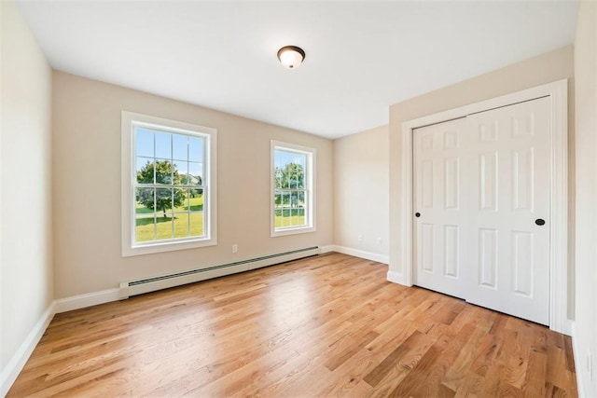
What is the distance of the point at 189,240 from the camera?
331cm

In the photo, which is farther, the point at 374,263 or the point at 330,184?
the point at 330,184

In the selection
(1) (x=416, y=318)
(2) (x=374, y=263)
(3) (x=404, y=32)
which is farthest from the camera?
(2) (x=374, y=263)

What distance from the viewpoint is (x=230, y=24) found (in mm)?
1812

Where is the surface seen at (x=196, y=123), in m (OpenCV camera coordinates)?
(-1.44, -1.07, 3.34)

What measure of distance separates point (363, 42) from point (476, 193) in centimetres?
194

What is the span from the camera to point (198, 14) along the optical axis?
171 cm

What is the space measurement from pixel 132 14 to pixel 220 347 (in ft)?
8.42

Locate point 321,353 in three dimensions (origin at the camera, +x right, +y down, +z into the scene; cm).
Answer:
(17, 116, 177)

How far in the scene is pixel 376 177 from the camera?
14.3 ft

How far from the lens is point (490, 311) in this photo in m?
2.42

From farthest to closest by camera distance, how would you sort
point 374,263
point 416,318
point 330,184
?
point 330,184, point 374,263, point 416,318

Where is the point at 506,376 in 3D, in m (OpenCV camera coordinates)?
(1.37, 1.17, 1.56)

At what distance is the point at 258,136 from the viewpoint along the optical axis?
13.1 feet

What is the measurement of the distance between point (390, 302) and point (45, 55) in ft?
13.7

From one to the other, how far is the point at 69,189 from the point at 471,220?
431 cm

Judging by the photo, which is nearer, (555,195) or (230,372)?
(230,372)

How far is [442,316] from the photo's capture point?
2.34 m

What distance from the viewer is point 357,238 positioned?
185 inches

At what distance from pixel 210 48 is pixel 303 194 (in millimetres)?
3147

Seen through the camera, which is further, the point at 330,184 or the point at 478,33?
the point at 330,184

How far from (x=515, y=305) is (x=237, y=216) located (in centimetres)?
350

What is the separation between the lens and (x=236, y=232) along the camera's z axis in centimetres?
376
